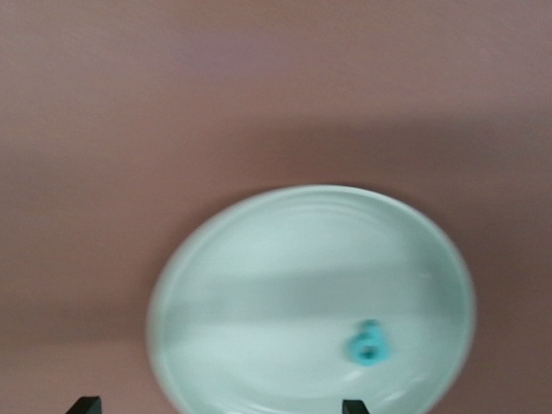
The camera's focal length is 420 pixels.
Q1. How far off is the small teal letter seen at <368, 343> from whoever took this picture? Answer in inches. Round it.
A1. about 11 inches

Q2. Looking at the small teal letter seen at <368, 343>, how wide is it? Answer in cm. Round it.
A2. about 3 centimetres

